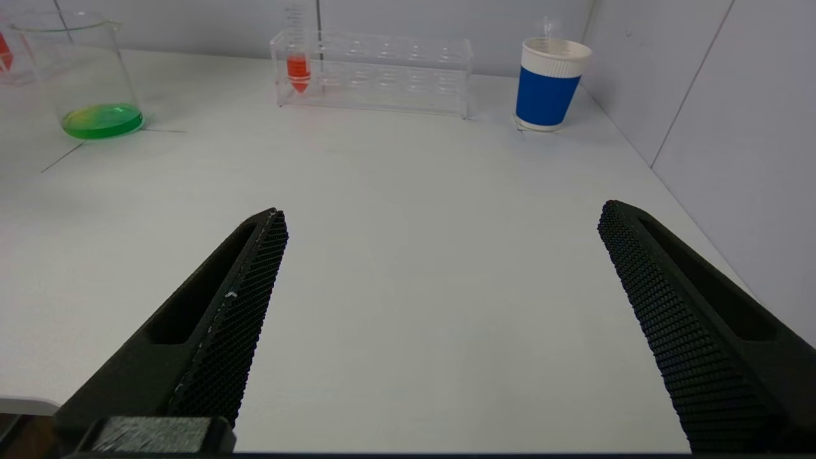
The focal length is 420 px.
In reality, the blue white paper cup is 62 millimeters wide.
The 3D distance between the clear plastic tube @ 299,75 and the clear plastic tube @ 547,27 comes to 370 millimeters.
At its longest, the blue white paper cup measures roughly 107 millimeters.
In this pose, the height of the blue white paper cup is 89 millimeters.
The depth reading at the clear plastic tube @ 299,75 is 504 millimeters.
